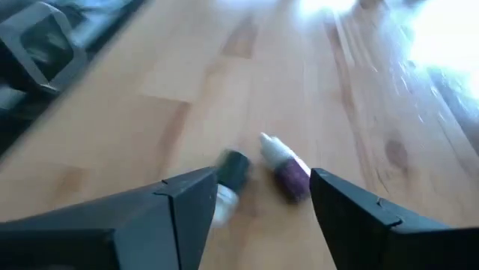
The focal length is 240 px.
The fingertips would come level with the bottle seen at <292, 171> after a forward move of 1.1 in.
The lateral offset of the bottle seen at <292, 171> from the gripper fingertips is 0.7 in right.
